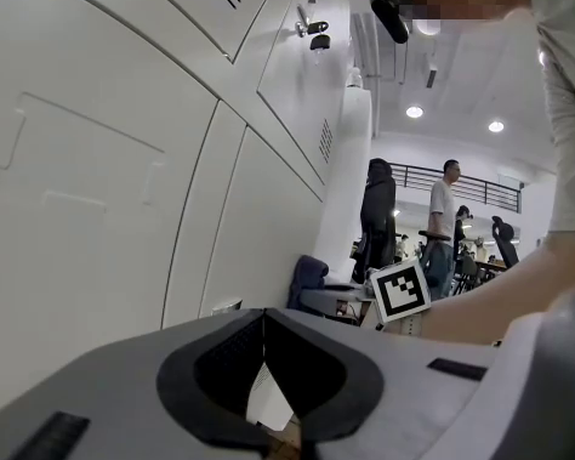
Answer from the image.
Of the cloth at pixel (306, 272) and pixel (263, 159), nearest the camera position is pixel (263, 159).
Pixel (362, 263) has a depth from the camera of 1.255 m.
Of the two, pixel (335, 64) and pixel (182, 336), the farther is pixel (335, 64).
The distance of the cloth at pixel (306, 272) from pixel (335, 64) is about 0.428 m.
Between pixel (194, 103) and pixel (398, 106), the more distant from the lens is pixel (398, 106).
From pixel (398, 106) to pixel (245, 198) it is 6.342 m.
Measured from the camera, pixel (245, 198) is 0.140 m away.
